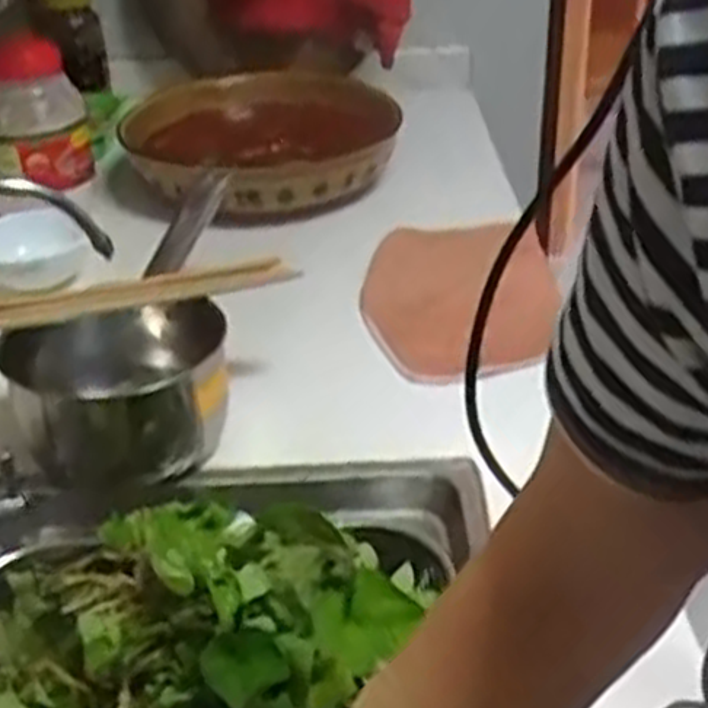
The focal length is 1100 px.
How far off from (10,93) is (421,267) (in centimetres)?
43.0

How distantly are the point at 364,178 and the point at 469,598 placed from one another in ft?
2.636

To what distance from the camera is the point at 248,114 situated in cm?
131.4

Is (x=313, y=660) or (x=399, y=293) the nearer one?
(x=313, y=660)

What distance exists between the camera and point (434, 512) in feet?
2.574

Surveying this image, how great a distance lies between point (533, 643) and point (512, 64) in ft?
4.124

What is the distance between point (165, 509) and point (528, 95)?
41.36 inches

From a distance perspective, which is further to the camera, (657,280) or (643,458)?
(643,458)

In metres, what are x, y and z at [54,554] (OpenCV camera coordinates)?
(-0.212, 0.142, 0.777)

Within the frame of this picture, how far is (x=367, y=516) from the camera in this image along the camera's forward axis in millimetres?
788

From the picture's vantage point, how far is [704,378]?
308 millimetres

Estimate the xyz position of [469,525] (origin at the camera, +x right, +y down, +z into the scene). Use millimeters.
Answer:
(81, 119, 764)

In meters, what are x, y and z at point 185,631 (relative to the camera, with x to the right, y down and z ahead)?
(-0.099, 0.164, 0.649)

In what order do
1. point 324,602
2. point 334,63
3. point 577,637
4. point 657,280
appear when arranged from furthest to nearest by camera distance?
1. point 334,63
2. point 324,602
3. point 577,637
4. point 657,280

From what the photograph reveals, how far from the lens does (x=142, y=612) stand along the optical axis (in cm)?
64.6

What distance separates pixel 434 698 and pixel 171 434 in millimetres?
389

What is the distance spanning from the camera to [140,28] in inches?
58.05

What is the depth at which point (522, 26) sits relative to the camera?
157.6 centimetres

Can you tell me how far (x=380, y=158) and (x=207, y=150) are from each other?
193 millimetres

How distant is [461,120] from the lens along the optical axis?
147.2 cm

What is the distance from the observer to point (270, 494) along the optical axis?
2.585 ft

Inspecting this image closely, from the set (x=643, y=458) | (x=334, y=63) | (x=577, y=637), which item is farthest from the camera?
(x=334, y=63)
